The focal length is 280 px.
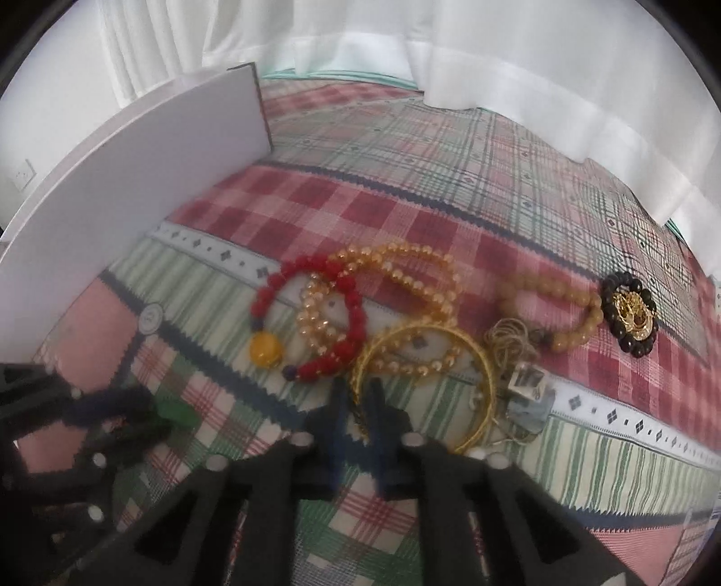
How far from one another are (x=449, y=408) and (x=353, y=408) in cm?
4.4

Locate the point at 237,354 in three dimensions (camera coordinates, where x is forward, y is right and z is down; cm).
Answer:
(13.5, -6.2, 2.3)

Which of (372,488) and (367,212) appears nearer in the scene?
(372,488)

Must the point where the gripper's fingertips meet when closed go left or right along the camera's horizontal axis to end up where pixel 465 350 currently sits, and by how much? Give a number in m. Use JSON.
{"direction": "right", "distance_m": 0.053}

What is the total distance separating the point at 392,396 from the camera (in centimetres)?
12.2

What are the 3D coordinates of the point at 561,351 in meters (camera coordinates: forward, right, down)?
(0.125, 0.118, 0.023)

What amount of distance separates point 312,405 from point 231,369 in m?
0.05

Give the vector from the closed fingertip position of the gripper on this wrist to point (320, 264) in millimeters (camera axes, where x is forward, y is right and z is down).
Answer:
(23, -21, -63)

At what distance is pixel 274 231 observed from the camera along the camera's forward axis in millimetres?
174

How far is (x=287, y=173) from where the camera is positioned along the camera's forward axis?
207 millimetres

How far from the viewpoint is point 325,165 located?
21.0 centimetres

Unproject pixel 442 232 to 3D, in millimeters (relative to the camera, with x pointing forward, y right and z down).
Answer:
(168, 56, -51)

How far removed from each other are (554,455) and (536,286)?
0.10m

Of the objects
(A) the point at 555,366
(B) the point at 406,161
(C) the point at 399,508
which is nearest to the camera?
(C) the point at 399,508

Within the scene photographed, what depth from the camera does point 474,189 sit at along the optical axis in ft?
0.63

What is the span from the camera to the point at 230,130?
0.596 feet

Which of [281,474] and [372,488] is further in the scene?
[372,488]

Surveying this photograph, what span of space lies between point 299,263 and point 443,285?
0.08m

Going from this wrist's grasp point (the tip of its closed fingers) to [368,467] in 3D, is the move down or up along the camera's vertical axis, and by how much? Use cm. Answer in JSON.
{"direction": "down", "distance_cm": 3.1}

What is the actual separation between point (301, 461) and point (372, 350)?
0.06 m

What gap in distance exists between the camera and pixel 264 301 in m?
0.15

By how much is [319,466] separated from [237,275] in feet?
0.41

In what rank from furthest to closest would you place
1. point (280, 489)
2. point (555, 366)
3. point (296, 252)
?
point (296, 252) > point (555, 366) > point (280, 489)

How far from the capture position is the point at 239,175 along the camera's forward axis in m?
0.21

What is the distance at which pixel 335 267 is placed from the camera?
0.15 meters

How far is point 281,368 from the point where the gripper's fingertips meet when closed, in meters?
0.04
